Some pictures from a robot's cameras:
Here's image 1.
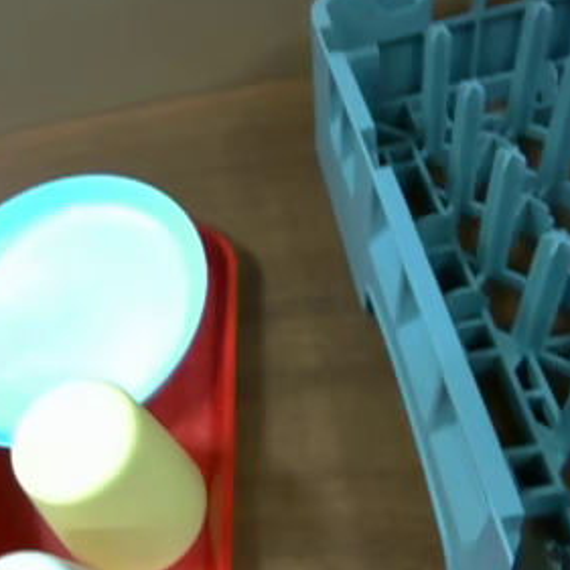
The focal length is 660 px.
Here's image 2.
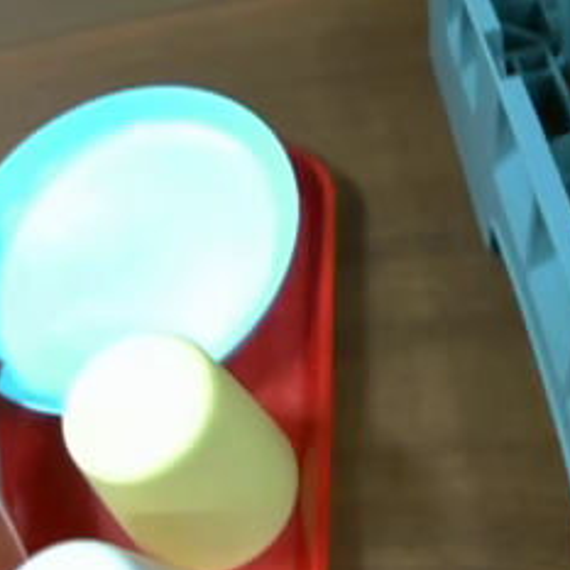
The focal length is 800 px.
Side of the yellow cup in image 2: left.
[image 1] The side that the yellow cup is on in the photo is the left.
